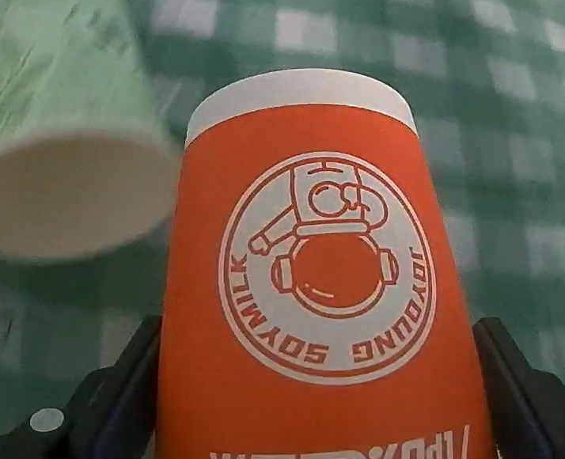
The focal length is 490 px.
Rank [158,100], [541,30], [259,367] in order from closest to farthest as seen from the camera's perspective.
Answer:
[259,367], [158,100], [541,30]

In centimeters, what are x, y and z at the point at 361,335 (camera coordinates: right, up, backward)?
(1.3, -1.7, -7.7)

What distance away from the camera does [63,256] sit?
187 millimetres

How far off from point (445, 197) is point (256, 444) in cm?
19.7

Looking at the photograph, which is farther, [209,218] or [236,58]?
[236,58]

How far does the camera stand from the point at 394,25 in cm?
27.3

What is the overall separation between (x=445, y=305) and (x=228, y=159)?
50 millimetres

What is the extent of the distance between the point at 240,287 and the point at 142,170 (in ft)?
0.303

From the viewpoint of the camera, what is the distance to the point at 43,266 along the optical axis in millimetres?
190

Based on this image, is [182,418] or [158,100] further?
[158,100]

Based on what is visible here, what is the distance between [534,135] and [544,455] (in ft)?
0.824

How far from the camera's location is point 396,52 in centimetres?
26.6

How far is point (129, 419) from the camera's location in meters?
0.085

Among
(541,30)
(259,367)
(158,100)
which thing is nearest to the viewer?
(259,367)

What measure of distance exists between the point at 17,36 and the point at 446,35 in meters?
0.249

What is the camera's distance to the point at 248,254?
3.34 inches

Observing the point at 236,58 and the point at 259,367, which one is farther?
the point at 236,58

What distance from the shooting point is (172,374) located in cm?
8.6

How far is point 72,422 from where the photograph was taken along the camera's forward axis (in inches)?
3.05

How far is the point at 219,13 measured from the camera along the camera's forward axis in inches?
9.85

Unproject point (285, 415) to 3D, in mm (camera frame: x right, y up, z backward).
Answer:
(0, -29, -72)

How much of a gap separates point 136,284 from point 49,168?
7.1 cm

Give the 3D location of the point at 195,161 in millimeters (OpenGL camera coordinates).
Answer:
(-19, 14, -103)
